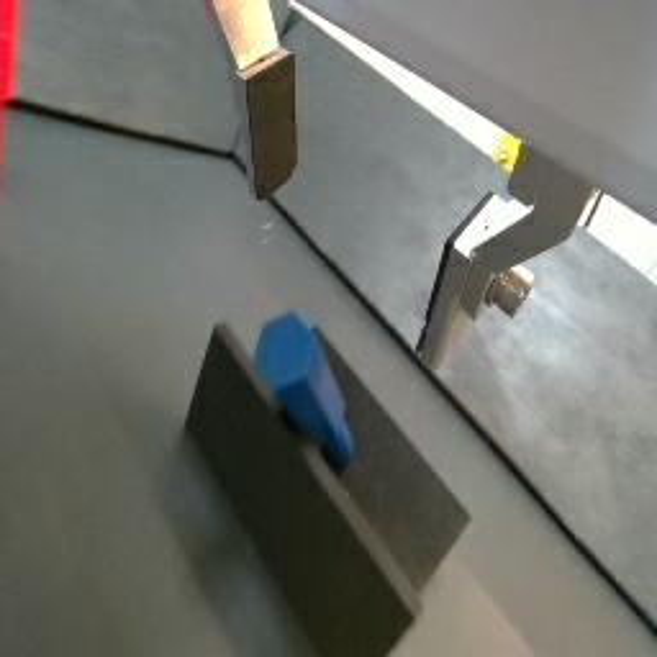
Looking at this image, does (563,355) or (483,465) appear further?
(563,355)

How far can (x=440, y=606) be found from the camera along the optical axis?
0.206 m

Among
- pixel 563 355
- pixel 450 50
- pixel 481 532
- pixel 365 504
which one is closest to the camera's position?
pixel 450 50

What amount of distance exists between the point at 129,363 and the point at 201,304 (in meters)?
0.072

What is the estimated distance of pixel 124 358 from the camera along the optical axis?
0.211m

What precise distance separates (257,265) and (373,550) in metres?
0.245

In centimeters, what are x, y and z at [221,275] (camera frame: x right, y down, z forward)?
(-7.6, -3.2, 31.2)

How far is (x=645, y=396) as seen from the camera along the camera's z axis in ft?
1.094

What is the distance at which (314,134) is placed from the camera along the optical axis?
0.490 metres

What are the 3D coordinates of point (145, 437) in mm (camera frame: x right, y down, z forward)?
(-82, 37, 186)

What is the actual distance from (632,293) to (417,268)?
196mm

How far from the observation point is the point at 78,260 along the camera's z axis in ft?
0.795

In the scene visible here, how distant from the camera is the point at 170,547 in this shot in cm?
16.0

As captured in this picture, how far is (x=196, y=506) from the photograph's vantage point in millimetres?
176

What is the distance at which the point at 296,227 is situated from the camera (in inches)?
17.88

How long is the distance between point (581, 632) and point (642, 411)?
162 mm

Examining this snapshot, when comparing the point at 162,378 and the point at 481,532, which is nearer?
the point at 162,378

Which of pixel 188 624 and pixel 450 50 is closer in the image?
pixel 450 50

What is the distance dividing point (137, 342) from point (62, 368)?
0.132 feet

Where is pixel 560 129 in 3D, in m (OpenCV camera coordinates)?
(0.037, -0.023, 0.061)

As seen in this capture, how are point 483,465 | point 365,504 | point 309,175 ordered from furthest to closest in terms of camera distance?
point 309,175, point 483,465, point 365,504

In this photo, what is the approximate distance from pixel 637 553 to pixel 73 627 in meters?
0.361

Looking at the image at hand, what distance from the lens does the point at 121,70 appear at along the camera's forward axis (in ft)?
1.254
